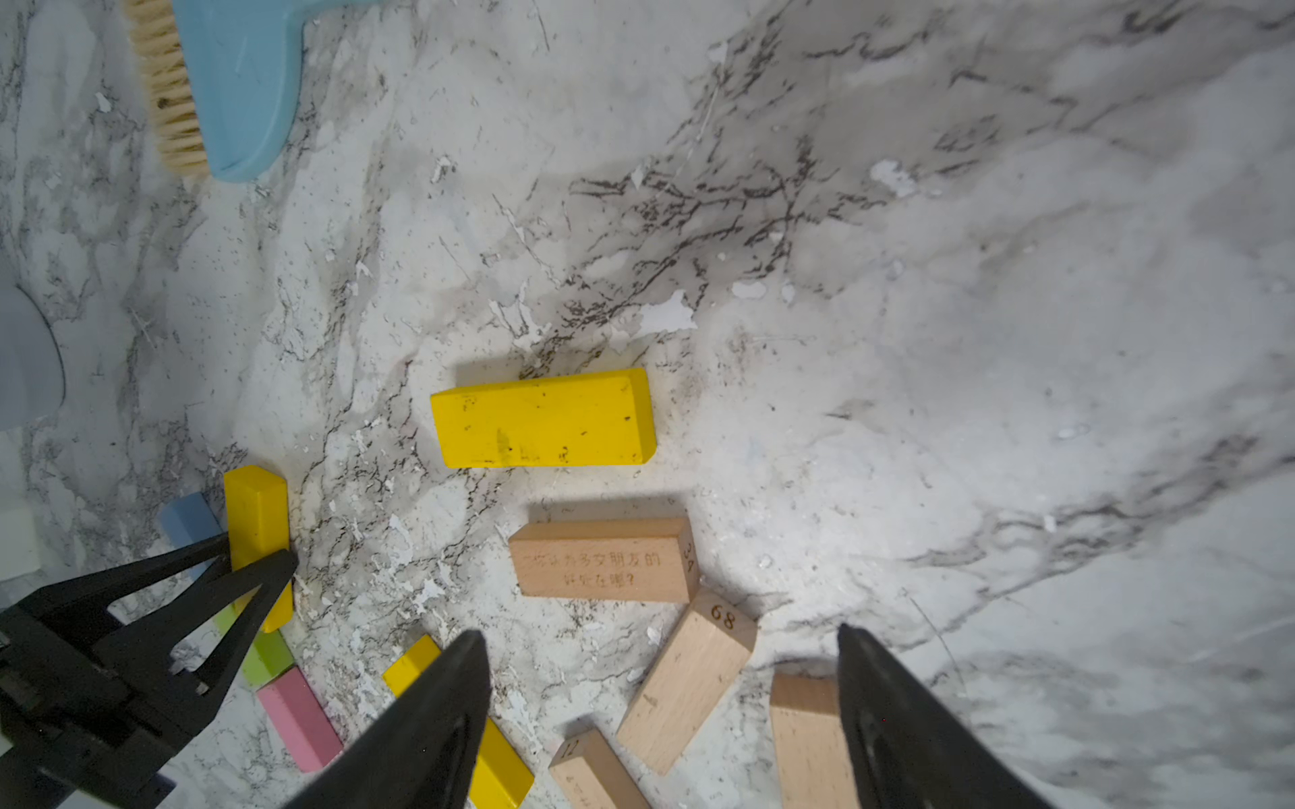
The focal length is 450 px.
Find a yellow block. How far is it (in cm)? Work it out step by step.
Pixel: (577, 419)
Opposite edges: (538, 379), (548, 466)
Apparent span = sqrt((548 - 538)**2 + (466 - 379)**2) = 88 px
Real span ~ 3.1 cm
Depth = focal length * real span / apparent span = 450 * 3.1 / 88 = 15.9 cm
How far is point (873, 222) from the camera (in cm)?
12.8
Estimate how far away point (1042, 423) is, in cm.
12.4
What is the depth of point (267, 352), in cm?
23.9
